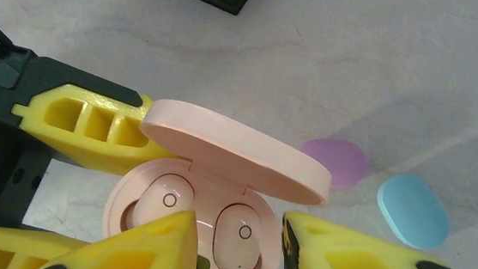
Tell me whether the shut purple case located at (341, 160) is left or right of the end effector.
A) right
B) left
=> A)
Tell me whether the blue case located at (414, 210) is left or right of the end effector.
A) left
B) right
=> B)
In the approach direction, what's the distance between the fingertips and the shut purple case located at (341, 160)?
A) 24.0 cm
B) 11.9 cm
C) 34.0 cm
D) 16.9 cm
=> D)
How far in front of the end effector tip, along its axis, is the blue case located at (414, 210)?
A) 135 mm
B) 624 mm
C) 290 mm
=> A)
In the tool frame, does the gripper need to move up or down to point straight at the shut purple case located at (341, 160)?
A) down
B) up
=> A)
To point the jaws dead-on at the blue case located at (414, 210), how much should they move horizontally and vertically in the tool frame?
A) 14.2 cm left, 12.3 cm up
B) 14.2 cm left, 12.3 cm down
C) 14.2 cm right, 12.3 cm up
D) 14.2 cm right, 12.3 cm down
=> D)
